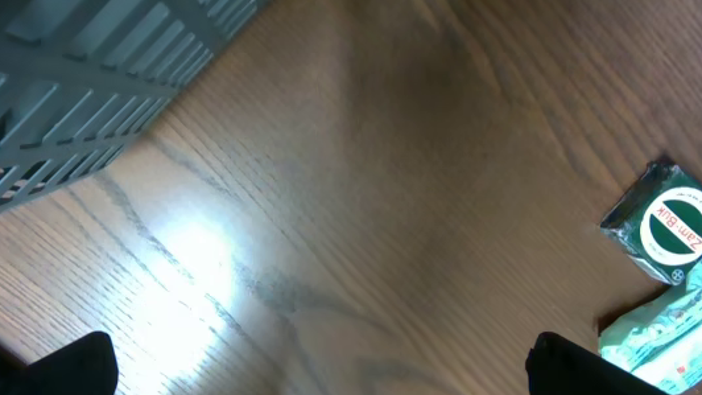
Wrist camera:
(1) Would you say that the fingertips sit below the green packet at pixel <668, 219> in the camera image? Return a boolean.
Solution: True
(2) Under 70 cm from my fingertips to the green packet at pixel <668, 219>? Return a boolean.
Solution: True
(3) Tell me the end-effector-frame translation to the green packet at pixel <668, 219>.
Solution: Right by 24.5 cm, then down by 6.7 cm, then forward by 19.3 cm
